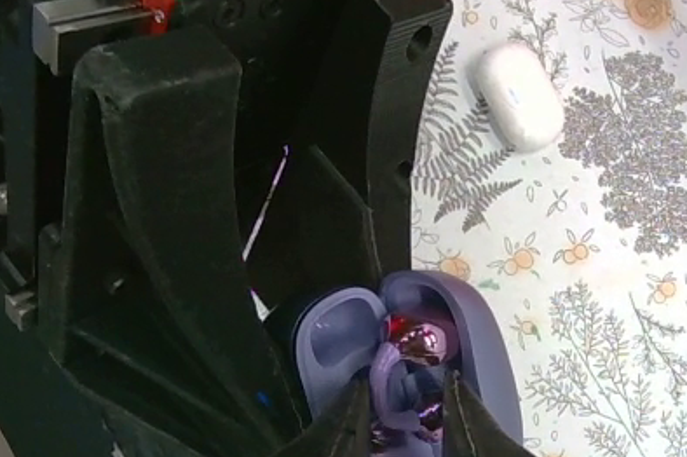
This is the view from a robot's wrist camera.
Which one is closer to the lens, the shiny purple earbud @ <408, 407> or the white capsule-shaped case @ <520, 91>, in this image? the shiny purple earbud
